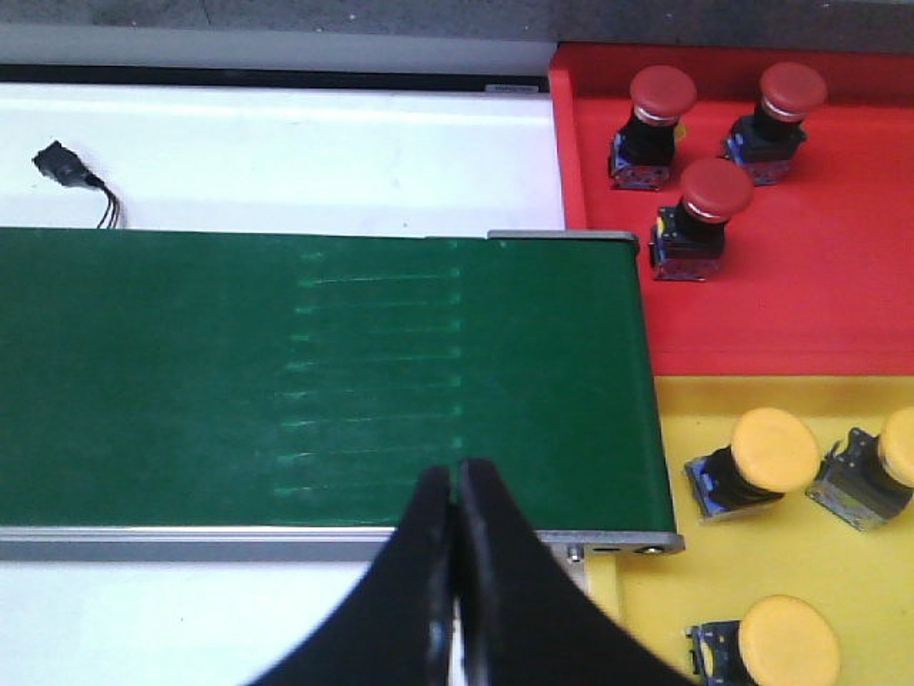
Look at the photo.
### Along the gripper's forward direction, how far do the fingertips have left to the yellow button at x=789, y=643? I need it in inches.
4.5 inches

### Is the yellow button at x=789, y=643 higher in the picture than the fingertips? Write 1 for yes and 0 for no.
0

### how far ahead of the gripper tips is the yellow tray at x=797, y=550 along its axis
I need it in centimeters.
20.1 centimeters

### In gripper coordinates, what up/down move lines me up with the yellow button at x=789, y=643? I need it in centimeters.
Down by 13.7 centimeters

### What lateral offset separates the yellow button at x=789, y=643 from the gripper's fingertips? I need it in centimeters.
Right by 12.4 centimeters

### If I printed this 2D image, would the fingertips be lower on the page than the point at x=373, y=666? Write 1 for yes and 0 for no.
0

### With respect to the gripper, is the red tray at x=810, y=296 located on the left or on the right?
Right

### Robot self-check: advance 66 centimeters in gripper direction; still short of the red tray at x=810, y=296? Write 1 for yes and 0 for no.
0

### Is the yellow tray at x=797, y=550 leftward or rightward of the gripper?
Right

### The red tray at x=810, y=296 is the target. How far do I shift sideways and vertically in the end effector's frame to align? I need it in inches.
Right by 8.4 inches, then down by 2.5 inches

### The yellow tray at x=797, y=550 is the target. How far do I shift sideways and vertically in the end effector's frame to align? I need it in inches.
Right by 6.7 inches, then down by 6.4 inches

